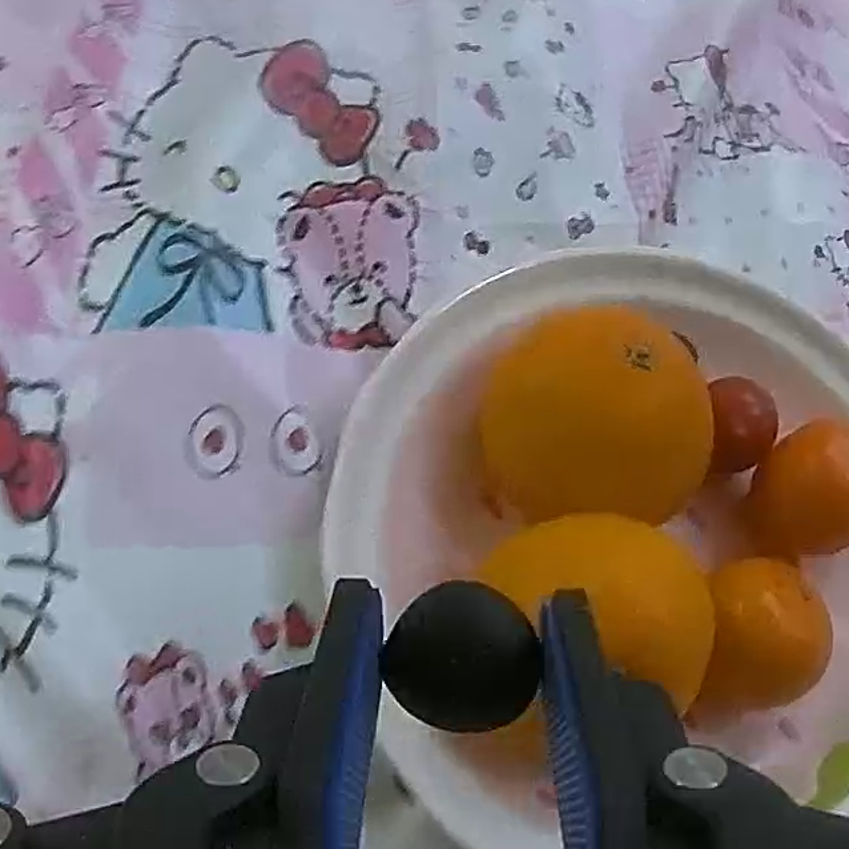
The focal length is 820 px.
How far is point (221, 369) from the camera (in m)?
0.219
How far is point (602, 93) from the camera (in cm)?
29.4
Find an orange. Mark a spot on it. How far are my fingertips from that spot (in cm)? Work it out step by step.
Where the fingertips would meet: pixel (454, 619), depth ≈ 13.1 cm
Orange: pixel (595, 411), depth ≈ 20.0 cm
Ahead = object depth - fingertip depth = 20.0 - 13.1 = 6.9 cm
Right of the fingertips ≈ 3.4 cm
Down from the fingertips ≈ -3.3 cm
Total distance = sqrt(ahead^2 + right^2 + down^2) = sqrt(6.9^2 + 3.4^2 + (-3.3)^2) = 8.4 cm
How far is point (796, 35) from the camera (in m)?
0.356
